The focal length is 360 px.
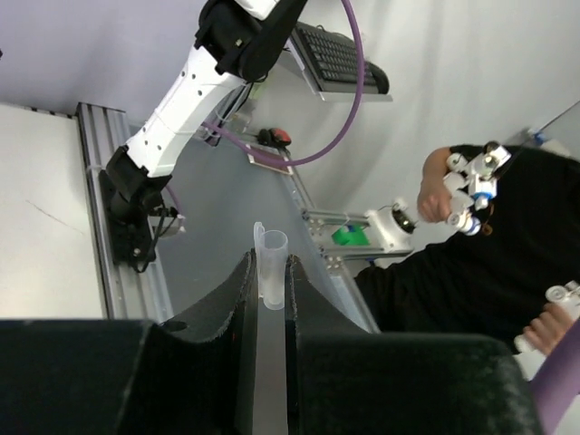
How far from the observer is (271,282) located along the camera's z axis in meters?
0.145

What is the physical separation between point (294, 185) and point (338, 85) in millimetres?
361

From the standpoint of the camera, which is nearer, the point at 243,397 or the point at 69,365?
the point at 69,365

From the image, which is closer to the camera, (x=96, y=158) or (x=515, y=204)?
(x=96, y=158)

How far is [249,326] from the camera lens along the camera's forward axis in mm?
102

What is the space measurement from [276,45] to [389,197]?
158.6 cm

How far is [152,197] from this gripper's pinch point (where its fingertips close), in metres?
0.454

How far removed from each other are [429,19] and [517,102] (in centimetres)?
89.0

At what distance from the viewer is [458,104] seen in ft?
4.827

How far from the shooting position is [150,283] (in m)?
0.586

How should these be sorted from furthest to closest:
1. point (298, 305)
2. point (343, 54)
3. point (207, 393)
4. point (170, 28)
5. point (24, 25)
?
point (343, 54)
point (170, 28)
point (24, 25)
point (298, 305)
point (207, 393)

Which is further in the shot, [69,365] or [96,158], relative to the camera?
[96,158]

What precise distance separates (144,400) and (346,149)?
4.728 ft

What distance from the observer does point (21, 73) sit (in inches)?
25.41

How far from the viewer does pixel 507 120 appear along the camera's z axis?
5.719 feet

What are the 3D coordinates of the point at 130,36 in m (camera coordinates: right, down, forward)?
(-0.300, -0.349, 0.669)

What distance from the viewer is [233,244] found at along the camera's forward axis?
75.0 cm

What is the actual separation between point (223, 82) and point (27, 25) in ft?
1.352

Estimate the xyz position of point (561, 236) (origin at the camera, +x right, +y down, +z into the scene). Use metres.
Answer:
(0.628, 0.039, 0.807)

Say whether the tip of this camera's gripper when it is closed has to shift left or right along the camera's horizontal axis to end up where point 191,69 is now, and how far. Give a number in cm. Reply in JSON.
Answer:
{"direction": "left", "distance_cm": 11.8}

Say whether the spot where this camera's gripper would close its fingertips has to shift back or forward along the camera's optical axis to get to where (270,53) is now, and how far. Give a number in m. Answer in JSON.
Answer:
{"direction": "forward", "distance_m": 0.293}

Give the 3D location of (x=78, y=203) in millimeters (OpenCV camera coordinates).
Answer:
(-358, -28, 599)

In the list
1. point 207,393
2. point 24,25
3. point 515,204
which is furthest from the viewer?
point 515,204

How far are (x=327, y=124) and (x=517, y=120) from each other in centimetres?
118.0

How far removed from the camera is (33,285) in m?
0.485

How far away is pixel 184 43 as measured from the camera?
0.722 metres

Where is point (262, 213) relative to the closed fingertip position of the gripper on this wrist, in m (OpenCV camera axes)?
(-0.059, -0.033, 0.723)
